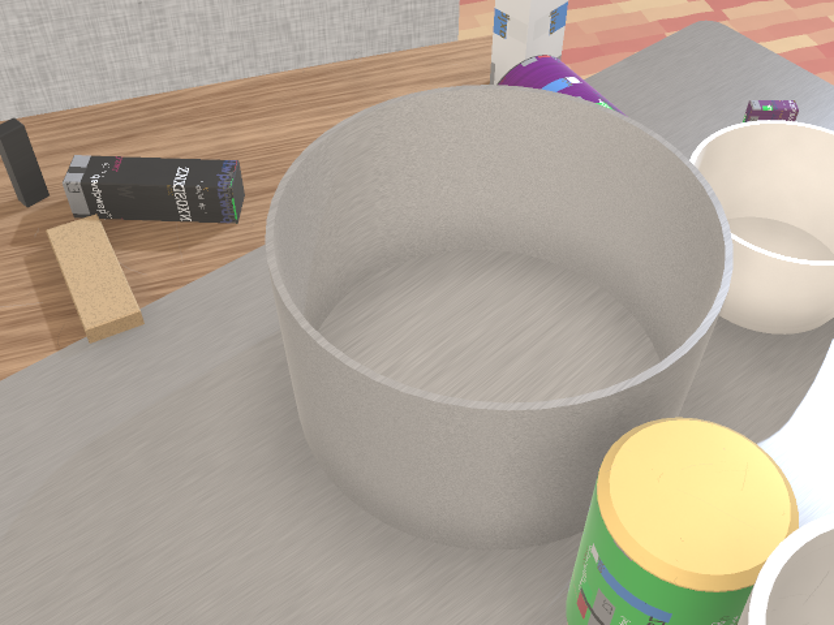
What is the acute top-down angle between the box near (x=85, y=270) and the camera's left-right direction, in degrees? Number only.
63

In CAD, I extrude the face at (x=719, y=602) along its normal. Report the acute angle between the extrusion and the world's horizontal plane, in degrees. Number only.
0

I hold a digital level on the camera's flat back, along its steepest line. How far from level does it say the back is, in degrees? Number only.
42

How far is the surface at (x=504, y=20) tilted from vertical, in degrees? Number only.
0

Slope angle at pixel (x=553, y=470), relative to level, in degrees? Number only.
88

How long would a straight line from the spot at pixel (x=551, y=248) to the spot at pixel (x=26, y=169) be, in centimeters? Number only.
32.7

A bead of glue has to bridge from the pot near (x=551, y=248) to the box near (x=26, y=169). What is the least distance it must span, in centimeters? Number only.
20.7

